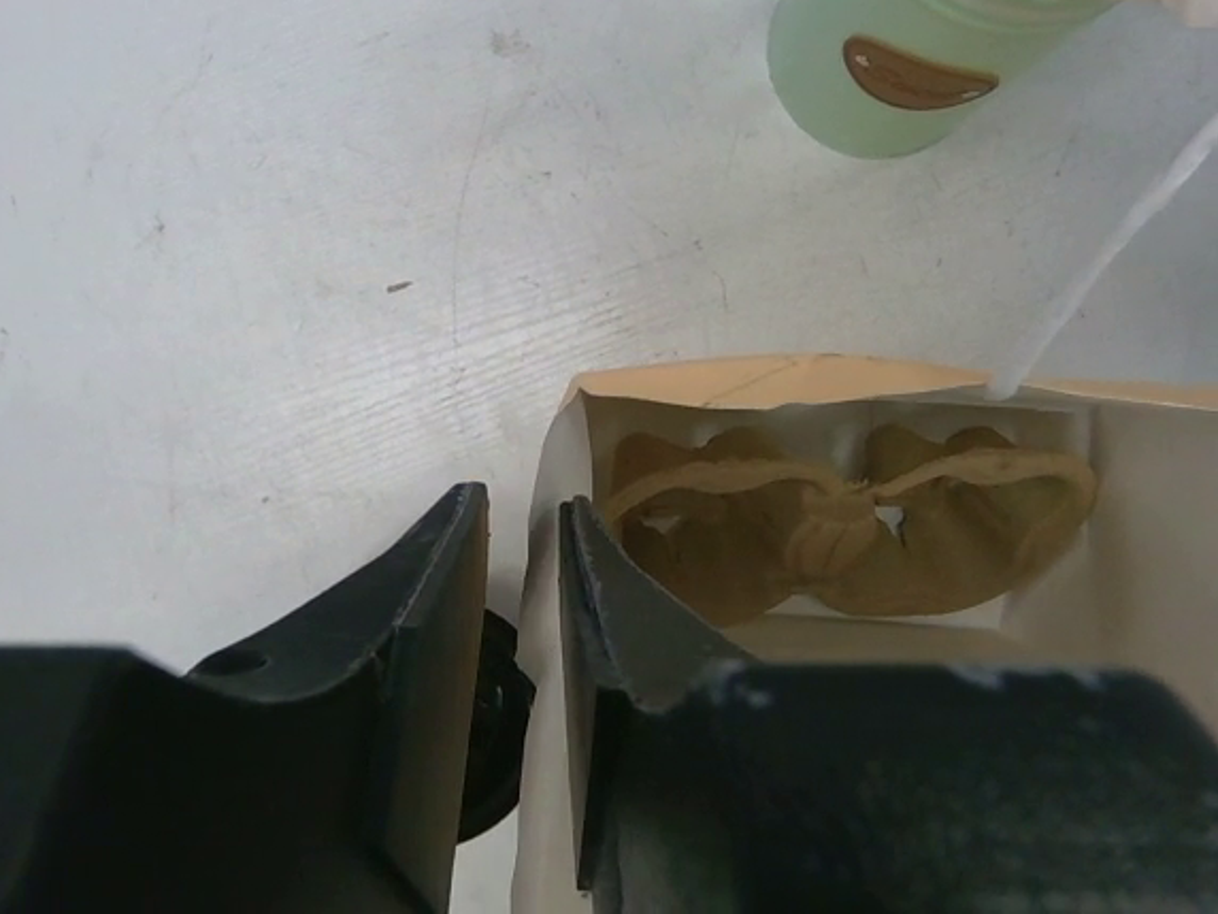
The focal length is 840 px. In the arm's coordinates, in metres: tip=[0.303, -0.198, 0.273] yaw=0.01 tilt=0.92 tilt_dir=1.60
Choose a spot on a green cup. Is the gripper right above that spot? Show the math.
Green cup: at (891, 39)
Spot straight below the gripper: (558, 465)
Error right in the picture: about 0.122 m
Error up in the picture: about 0.157 m
Picture right, in the arm's axes = (cos(yaw), sin(yaw)) = (cos(0.01), sin(0.01)) = (1.000, 0.010)
Picture up, in the arm's axes = (-sin(yaw), cos(yaw)) = (-0.010, 1.000)
Move = error right * picture right + error up * picture up = 0.122 * (1.000, 0.010) + 0.157 * (-0.010, 1.000) = (0.120, 0.158) m
Target = tip + move = (0.303, -0.198) + (0.120, 0.158) = (0.423, -0.040) m
Length of the move = sqrt(0.120^2 + 0.158^2) = 0.198 m
Lined up (within 0.02 m)? 0.198 >= 0.02, so no
